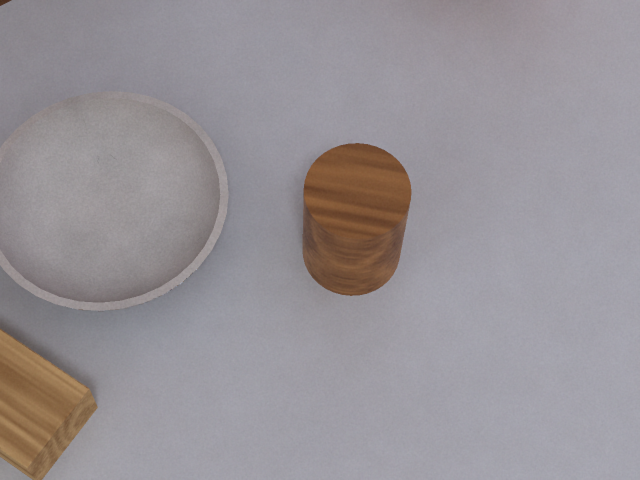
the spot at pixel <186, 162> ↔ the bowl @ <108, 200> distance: 32 millimeters.
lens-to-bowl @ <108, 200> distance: 471 millimeters.
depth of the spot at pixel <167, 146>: 474 millimeters.
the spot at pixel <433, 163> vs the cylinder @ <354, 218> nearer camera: The cylinder @ <354, 218>.
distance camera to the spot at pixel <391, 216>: 420 millimeters.
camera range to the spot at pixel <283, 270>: 465 millimeters.
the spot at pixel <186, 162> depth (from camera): 471 millimeters.
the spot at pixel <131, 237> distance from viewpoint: 465 millimeters.
